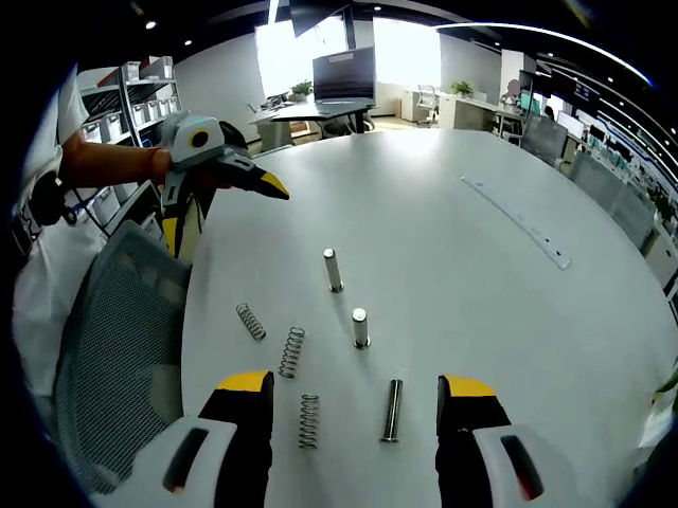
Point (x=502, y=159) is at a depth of 21.4 in.
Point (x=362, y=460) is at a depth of 5.5 in.
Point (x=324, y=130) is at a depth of 82.6 in.
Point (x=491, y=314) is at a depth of 8.6 in.
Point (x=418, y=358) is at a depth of 7.9 in.
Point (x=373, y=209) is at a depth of 14.4 in.
